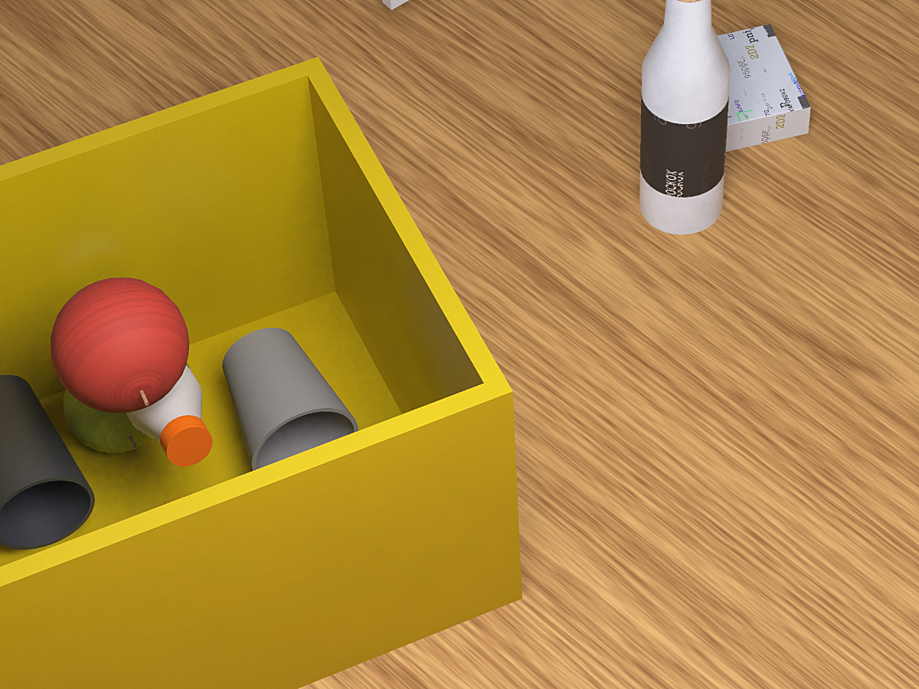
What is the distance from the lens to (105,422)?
1.652 m

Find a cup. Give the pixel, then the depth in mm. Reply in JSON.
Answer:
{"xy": [281, 398], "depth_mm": 1631}

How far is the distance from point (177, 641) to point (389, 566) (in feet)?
0.446

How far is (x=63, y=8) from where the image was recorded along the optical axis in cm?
197.3

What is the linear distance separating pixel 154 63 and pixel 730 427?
0.551 meters

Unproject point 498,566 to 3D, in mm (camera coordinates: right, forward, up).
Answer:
(24, 1575, -139)

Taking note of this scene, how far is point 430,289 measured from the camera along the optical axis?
1493 mm

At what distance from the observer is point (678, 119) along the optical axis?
170.8 centimetres

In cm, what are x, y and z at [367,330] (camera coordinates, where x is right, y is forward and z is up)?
(-6.3, 172.0, 1.0)

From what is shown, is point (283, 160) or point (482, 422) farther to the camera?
point (283, 160)

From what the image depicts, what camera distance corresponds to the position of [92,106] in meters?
1.906

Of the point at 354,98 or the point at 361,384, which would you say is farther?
the point at 354,98

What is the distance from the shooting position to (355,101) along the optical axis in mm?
1897

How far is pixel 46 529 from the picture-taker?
1658 mm

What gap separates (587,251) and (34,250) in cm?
40.4

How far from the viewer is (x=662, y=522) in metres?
1.648

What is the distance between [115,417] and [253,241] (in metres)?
0.155

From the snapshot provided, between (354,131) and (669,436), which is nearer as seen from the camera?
(354,131)
